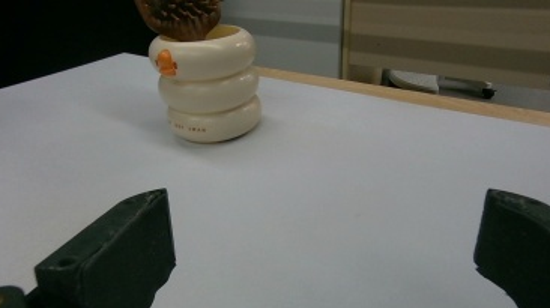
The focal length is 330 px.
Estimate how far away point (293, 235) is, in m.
0.23
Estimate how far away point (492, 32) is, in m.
1.16
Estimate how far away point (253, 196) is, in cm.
26.9
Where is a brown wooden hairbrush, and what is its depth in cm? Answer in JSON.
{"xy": [179, 17], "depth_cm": 30.6}
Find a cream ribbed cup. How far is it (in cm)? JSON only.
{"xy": [205, 83], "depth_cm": 30.2}
